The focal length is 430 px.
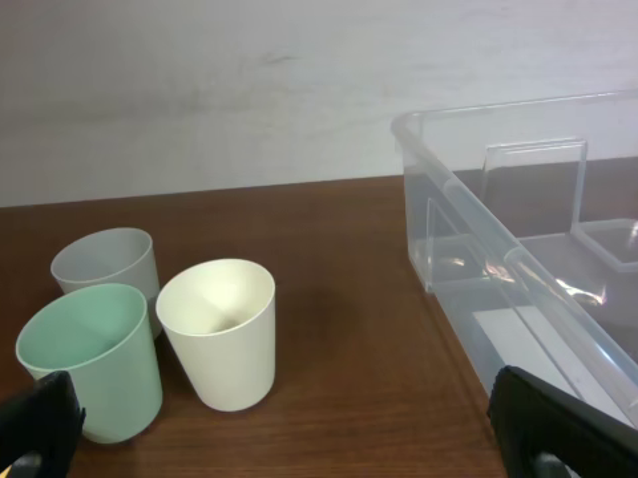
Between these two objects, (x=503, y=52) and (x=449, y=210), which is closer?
(x=449, y=210)

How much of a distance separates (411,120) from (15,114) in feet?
1.764

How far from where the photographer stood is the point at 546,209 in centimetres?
45.0

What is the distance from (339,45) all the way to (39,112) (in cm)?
41.6

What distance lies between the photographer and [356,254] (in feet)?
1.504

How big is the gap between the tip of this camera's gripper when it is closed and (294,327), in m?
0.274

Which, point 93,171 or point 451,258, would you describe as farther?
point 93,171

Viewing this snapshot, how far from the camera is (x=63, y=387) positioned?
86 millimetres

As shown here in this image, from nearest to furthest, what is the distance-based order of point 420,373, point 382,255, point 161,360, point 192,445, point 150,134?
point 192,445
point 420,373
point 161,360
point 382,255
point 150,134

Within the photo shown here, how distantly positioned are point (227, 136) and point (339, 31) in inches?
7.80

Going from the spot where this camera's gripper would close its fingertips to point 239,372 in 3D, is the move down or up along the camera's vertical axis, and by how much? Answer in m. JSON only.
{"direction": "down", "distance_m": 0.049}

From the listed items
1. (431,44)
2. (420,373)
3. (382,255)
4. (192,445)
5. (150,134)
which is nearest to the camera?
(192,445)

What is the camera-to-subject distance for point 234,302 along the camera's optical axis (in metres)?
0.317

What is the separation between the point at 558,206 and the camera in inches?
17.71

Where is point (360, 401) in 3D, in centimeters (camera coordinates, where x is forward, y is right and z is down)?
(29.9, 2.8, 11.2)

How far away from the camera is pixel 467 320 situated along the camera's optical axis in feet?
1.085

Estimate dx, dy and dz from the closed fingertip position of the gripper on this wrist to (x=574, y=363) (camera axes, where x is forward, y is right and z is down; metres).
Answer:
(0.079, 0.107, 0.015)

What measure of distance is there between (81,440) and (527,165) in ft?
1.446

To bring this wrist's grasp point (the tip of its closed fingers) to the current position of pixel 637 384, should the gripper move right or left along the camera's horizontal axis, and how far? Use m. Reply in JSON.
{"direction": "right", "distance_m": 0.104}

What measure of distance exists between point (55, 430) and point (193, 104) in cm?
54.7

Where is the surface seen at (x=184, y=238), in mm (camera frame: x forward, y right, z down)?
(510, -163, -1)

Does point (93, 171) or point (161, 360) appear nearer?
point (161, 360)

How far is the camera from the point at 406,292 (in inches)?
15.70

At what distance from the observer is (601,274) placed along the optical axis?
1.311 ft

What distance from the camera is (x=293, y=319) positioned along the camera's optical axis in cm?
37.4

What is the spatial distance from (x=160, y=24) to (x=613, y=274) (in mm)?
560

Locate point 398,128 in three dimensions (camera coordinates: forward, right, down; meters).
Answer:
(0.364, 0.065, -0.092)
